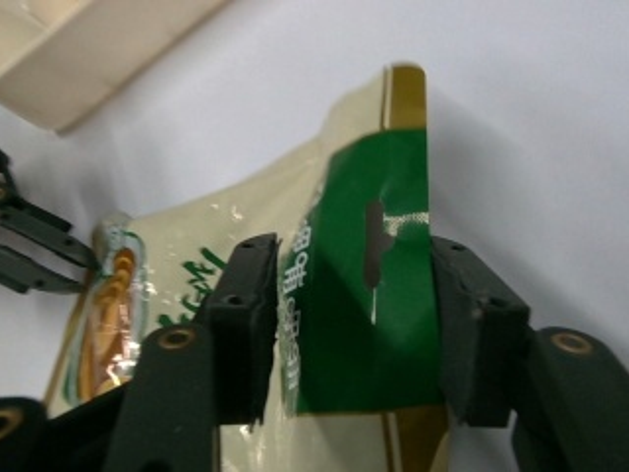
depth reading for pixel (502,152) = 5.5 inches
camera distance difference pixel (553,160) vs pixel (578,423) = 3.1 inches
camera depth of pixel (199,205) = 7.2 inches
